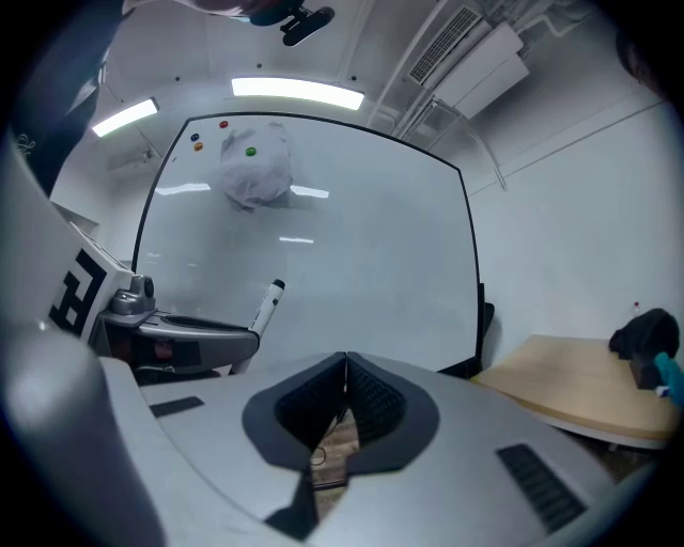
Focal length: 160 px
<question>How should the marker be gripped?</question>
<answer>Gently, around the middle of its barrel.</answer>
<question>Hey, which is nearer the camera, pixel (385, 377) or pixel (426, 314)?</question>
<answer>Pixel (385, 377)</answer>
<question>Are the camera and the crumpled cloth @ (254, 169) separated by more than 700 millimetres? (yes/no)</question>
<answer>No</answer>
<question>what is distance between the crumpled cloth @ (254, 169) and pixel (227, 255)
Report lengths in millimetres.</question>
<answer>Approximately 254 millimetres</answer>
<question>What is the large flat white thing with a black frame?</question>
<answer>It is a whiteboard.</answer>
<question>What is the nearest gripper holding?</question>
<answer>It isn't holding anything; its jaws are empty.</answer>
